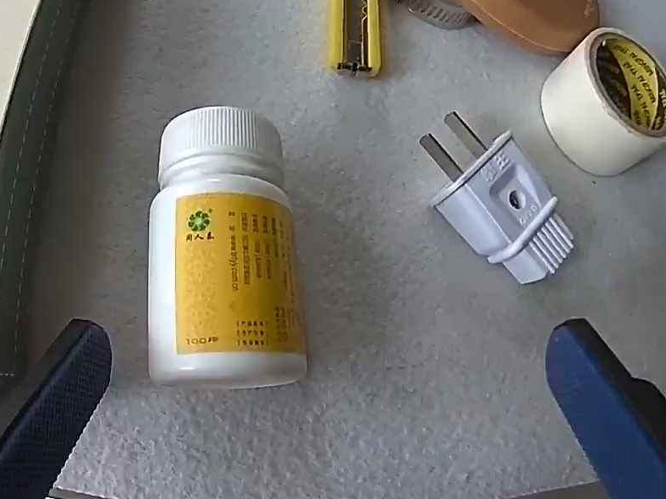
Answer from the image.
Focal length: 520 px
[request] If the gripper always grabs whichever remaining object is closest to the camera, would it grab the roll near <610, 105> earlier than the white pill bottle near <224, 299>?
[reply] no
[request] The arm sets a ruler down so it separates the roll from the white pill bottle near <224, 299>. Which side of the ruler is the roll on in the image, right or left?
[reply] right
[request] If the white pill bottle near <224, 299> and the roll exchange spots in this image, where does the white pill bottle near <224, 299> sit relative to the roll, right or left?
[reply] right
[request] Moving straight from the camera at a steady speed, which of the white pill bottle near <224, 299> or the roll would be reached later?
[reply] the roll
